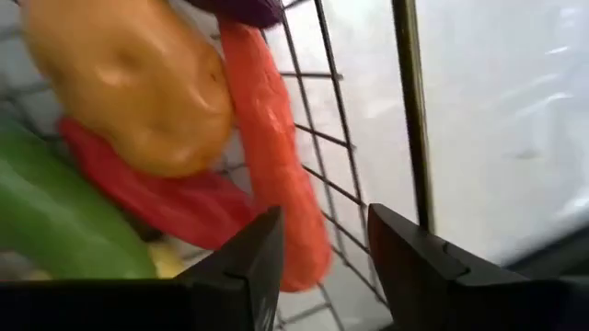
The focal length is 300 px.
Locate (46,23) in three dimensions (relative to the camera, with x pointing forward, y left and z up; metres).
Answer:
(0.105, 0.090, 0.052)

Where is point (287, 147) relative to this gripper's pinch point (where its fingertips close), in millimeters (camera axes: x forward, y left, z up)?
(36, 16, 28)

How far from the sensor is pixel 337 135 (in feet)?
0.712

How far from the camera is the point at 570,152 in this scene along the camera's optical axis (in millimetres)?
290

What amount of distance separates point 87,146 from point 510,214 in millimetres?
359

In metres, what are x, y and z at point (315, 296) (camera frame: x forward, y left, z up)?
(0.265, -0.015, -0.116)

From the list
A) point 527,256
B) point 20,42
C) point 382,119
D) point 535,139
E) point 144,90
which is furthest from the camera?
point 527,256

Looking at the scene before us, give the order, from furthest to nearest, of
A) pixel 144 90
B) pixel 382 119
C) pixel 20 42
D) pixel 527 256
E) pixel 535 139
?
pixel 527 256 > pixel 535 139 > pixel 382 119 > pixel 20 42 > pixel 144 90

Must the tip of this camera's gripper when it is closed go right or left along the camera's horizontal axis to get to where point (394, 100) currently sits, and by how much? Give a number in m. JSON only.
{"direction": "right", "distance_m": 0.061}

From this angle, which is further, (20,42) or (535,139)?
(535,139)

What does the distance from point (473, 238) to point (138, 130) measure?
31.0 cm

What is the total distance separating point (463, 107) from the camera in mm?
239

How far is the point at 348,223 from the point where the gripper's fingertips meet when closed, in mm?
144

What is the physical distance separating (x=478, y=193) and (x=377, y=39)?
0.176 meters

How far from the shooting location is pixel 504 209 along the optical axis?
29.3cm

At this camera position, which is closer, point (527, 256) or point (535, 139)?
point (535, 139)

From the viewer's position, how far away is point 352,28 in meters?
0.194

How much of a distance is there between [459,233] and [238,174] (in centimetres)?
22.4

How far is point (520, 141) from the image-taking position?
0.879 feet

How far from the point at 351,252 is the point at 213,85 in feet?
0.617

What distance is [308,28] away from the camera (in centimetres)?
18.7

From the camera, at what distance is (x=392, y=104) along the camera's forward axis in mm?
221

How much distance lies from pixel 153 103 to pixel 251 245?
8.5 centimetres

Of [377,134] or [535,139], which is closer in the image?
[377,134]

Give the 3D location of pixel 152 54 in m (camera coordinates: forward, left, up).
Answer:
(0.115, 0.057, 0.044)

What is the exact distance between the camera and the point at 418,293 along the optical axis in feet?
0.234

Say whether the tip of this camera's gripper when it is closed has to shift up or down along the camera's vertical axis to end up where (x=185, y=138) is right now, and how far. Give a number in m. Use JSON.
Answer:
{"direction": "up", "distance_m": 0.032}
